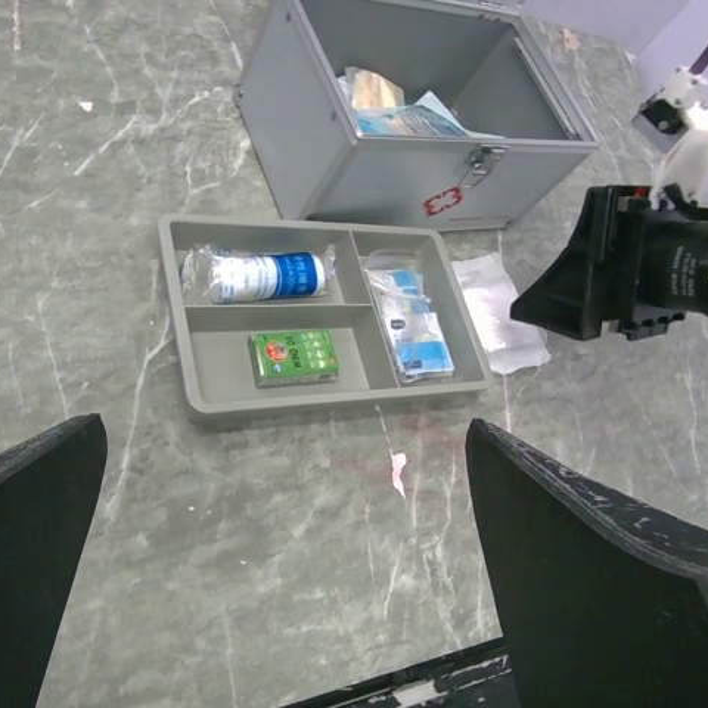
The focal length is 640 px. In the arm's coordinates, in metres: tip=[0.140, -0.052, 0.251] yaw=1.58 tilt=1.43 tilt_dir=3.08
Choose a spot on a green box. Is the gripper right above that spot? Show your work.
Green box: at (291, 354)
Going straight down, the gripper lands at: (110, 594)
Gap right in the picture ≈ 0.091 m
Gap up in the picture ≈ 0.157 m
Picture right, in the arm's axes = (cos(yaw), sin(yaw)) = (cos(1.58), sin(1.58)) = (-0.009, 1.000)
Picture up, in the arm's axes = (-sin(yaw), cos(yaw)) = (-1.000, -0.009)
Move = gap right · picture right + gap up · picture up = 0.091 · (-0.009, 1.000) + 0.157 · (-1.000, -0.009) = (-0.158, 0.090) m
Target = tip + move = (0.140, -0.052) + (-0.158, 0.090) = (-0.018, 0.038) m
Distance to move = √((-0.158)² + 0.090²) = 0.182 m
Lined up (within 0.02 m)? 0.182 ≥ 0.02, so no
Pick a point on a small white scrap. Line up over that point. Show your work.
Small white scrap: at (396, 457)
Going straight down, the gripper lands at: (110, 594)
Gap right in the picture ≈ 0.182 m
Gap up in the picture ≈ 0.106 m
Picture right, in the arm's axes = (cos(yaw), sin(yaw)) = (cos(1.58), sin(1.58)) = (-0.009, 1.000)
Picture up, in the arm's axes = (-sin(yaw), cos(yaw)) = (-1.000, -0.009)
Move = gap right · picture right + gap up · picture up = 0.182 · (-0.009, 1.000) + 0.106 · (-1.000, -0.009) = (-0.108, 0.181) m
Target = tip + move = (0.140, -0.052) + (-0.108, 0.181) = (0.032, 0.129) m
Distance to move = √((-0.108)² + 0.181²) = 0.211 m
Lined up already (within 0.02 m)? 0.211 ≥ 0.02, so no
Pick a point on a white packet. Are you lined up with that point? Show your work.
White packet: at (512, 339)
Going straight down, the gripper lands at: (110, 594)
Gap right in the picture ≈ 0.302 m
Gap up in the picture ≈ 0.230 m
Picture right, in the arm's axes = (cos(yaw), sin(yaw)) = (cos(1.58), sin(1.58)) = (-0.009, 1.000)
Picture up, in the arm's axes = (-sin(yaw), cos(yaw)) = (-1.000, -0.009)
Move = gap right · picture right + gap up · picture up = 0.302 · (-0.009, 1.000) + 0.230 · (-1.000, -0.009) = (-0.233, 0.300) m
Target = tip + move = (0.140, -0.052) + (-0.233, 0.300) = (-0.093, 0.248) m
Distance to move = √((-0.233)² + 0.300²) = 0.380 m
Lined up (within 0.02 m)? 0.380 ≥ 0.02, so no
